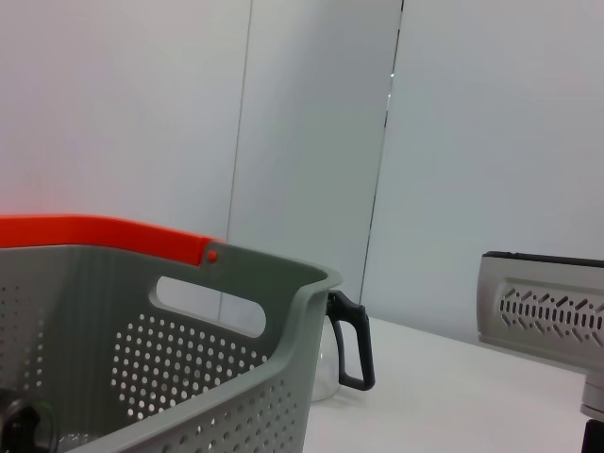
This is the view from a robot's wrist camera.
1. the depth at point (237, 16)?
623 mm
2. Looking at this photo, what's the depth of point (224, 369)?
429 mm
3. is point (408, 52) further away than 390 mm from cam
yes
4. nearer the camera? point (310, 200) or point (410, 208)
point (310, 200)
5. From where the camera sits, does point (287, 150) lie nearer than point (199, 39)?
no
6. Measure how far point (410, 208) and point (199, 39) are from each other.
515 mm
